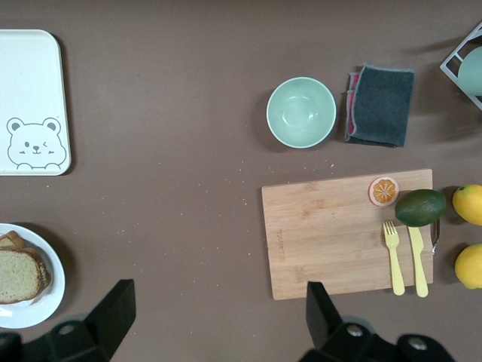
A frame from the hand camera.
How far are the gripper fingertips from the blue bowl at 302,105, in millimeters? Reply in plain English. Straight-line range from the fingertips to the blue bowl at 302,105: 441 mm.
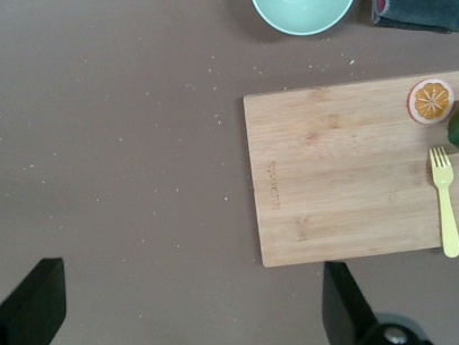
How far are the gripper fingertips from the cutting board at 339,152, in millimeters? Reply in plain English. Straight-line range from the fingertips to the cutting board at 339,152: 431 mm.
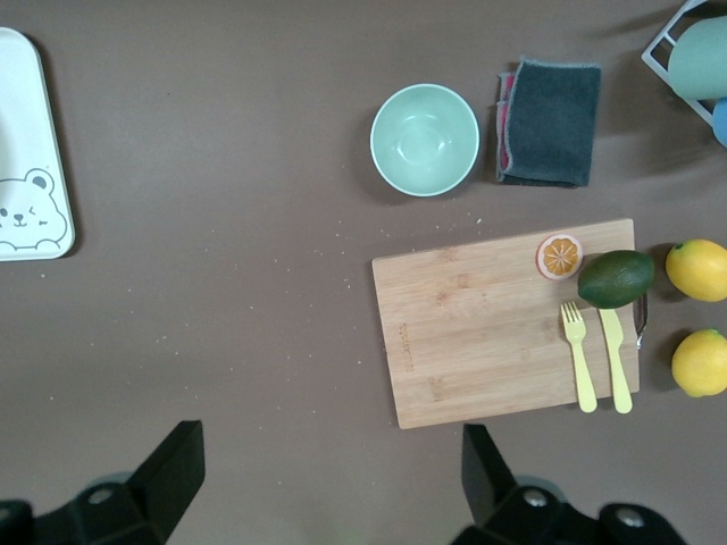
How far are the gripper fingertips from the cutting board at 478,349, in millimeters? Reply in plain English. Straight-line range from the fingertips to the cutting board at 478,349: 443 mm.
